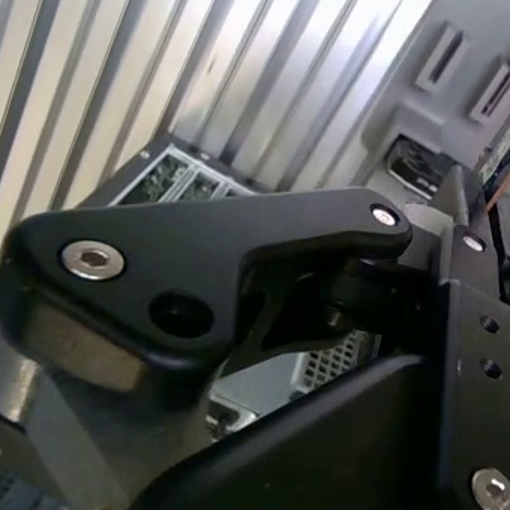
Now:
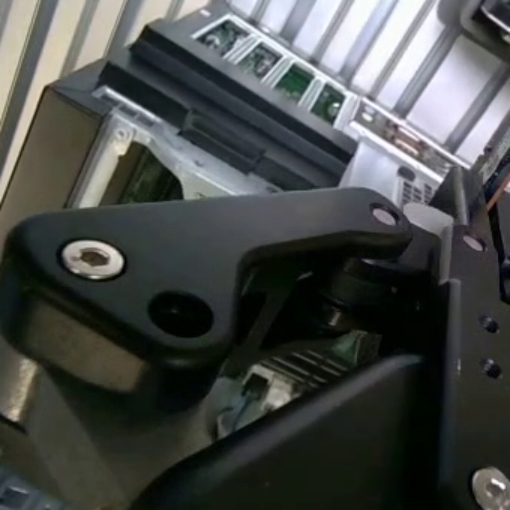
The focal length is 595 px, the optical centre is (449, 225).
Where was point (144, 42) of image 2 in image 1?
hidden
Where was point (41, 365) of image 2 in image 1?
on the gripper
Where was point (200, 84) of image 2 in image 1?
hidden
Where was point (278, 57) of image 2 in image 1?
[215, 184]
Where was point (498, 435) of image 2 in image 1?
on the gripper
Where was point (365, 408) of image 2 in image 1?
on the gripper
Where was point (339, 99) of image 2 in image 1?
hidden
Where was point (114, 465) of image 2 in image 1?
on the gripper
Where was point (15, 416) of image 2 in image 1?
on the gripper
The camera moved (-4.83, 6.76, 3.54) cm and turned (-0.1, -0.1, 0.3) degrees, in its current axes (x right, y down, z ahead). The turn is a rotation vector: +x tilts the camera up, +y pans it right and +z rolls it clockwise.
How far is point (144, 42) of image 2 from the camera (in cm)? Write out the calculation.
Match in image 1: hidden, so can't triangulate
Depth by eye ≈ 21.4 cm
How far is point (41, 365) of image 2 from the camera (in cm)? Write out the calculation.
Match in image 1: it moves with the camera, so can't triangulate
Depth by eye ≈ 6.5 cm
